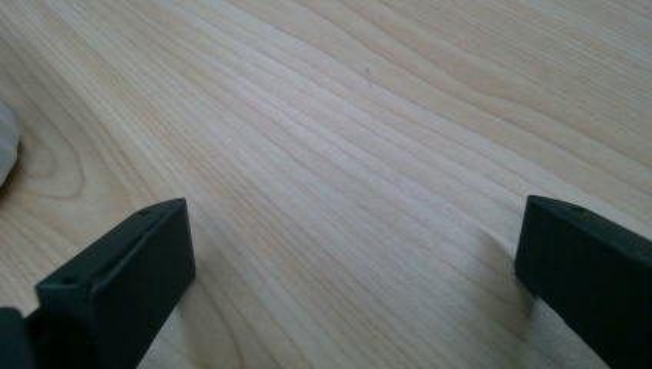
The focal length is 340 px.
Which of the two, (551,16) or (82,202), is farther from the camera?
(551,16)

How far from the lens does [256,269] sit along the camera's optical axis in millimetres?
96

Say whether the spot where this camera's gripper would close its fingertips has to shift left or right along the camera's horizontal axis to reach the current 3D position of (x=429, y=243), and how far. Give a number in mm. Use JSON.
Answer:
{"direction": "right", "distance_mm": 23}

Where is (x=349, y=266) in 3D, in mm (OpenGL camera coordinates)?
(7, -24, -97)

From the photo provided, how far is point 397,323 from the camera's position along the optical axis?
90 mm

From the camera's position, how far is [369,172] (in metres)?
0.112

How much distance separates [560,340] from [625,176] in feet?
0.206

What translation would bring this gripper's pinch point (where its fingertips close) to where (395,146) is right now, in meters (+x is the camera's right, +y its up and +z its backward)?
(0.016, 0.020, -0.004)

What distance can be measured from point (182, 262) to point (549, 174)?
0.385ft

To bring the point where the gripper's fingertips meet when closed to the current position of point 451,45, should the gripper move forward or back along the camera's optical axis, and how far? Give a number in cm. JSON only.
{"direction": "forward", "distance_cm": 2.5}

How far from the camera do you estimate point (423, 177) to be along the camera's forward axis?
0.111 m

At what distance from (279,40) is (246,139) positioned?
0.050 m

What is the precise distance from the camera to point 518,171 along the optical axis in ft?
0.367

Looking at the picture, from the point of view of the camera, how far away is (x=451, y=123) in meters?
0.120

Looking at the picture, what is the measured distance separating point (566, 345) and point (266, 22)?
0.509 feet

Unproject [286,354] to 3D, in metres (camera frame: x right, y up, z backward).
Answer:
(-0.010, -0.044, -0.086)

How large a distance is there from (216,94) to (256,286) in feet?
0.246

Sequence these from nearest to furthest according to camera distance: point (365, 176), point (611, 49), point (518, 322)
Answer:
point (518, 322), point (365, 176), point (611, 49)

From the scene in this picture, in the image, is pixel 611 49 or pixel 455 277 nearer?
pixel 455 277

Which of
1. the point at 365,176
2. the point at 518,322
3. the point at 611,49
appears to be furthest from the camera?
the point at 611,49

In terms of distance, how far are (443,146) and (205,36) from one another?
0.109 meters

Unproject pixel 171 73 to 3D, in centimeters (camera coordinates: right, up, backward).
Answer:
(-6.2, 4.4, -13.3)

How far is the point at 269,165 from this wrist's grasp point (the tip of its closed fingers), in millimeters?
30

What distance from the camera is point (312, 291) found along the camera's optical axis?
93mm

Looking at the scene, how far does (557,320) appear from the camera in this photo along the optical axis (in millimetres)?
88

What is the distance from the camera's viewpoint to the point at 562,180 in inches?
4.36

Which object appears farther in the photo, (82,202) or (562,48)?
(562,48)
